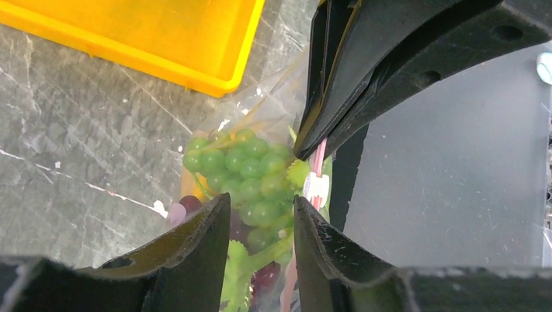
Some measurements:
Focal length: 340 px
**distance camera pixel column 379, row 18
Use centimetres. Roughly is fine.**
11 centimetres

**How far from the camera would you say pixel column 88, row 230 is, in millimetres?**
385 millimetres

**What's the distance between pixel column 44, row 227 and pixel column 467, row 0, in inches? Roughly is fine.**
17 inches

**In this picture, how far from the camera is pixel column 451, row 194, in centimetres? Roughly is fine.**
56 centimetres

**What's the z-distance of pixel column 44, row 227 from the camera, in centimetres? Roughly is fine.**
37 centimetres

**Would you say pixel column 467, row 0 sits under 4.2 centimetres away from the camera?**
No

